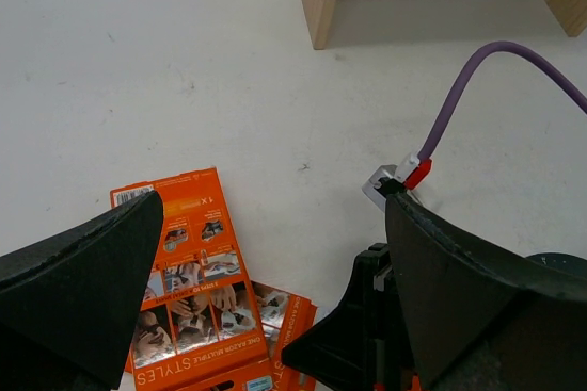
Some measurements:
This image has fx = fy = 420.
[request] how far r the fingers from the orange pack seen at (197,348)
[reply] 0.224 m
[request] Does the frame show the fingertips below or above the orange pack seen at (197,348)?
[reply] above
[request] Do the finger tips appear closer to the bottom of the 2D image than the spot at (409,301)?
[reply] no
